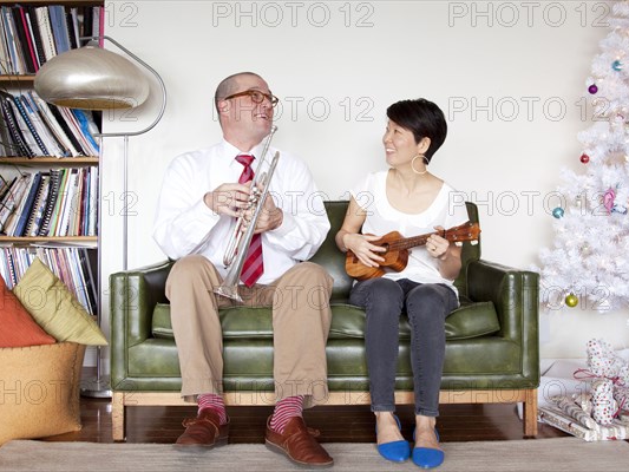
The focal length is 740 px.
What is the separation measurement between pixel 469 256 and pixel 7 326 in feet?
5.78

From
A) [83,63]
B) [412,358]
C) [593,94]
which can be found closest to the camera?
[412,358]

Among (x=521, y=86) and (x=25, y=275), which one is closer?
(x=25, y=275)

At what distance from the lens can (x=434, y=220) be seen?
269cm

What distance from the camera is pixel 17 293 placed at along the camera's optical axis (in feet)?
8.72

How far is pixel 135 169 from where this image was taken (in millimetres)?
3516

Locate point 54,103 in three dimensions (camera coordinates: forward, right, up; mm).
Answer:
(3164, -1108, 567)

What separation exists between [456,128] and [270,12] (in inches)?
41.3

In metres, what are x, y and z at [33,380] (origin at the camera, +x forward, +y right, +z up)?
(2.45, -0.93, -0.48)

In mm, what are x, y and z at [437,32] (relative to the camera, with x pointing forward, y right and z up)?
(3525, 590, 978)

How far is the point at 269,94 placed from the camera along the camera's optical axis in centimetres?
277

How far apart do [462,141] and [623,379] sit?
4.48 feet

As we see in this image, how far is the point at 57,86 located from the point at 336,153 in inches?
51.2

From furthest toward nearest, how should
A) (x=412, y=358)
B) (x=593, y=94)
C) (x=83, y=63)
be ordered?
(x=593, y=94) > (x=83, y=63) > (x=412, y=358)

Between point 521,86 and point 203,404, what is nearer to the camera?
point 203,404

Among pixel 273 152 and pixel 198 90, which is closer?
pixel 273 152

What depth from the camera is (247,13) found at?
3526mm

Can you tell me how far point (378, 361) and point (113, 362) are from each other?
88 centimetres

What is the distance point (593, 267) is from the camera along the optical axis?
10.4ft

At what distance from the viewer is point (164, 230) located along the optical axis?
264cm

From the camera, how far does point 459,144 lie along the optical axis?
3.55 metres

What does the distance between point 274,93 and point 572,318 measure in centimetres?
184

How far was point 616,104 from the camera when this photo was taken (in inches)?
125
